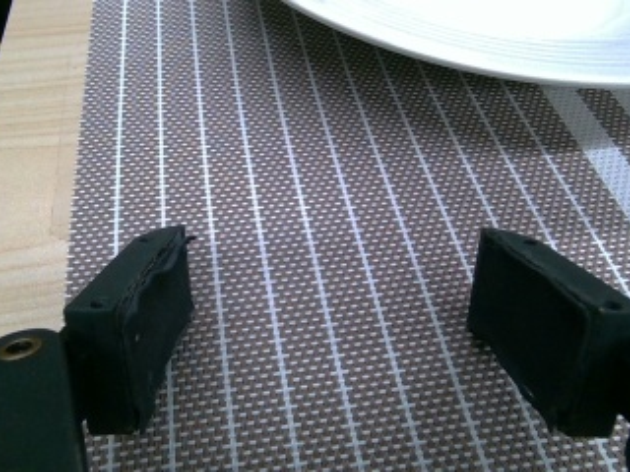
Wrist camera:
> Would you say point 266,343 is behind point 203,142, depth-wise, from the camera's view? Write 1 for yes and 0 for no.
0
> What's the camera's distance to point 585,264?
Roughly 11.4 cm.
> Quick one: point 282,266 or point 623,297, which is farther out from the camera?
Point 282,266.
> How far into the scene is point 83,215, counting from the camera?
Roughly 11.5 cm.
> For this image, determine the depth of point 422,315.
Roughly 10.5 cm.
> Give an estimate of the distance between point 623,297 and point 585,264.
Roughly 5.4 cm.
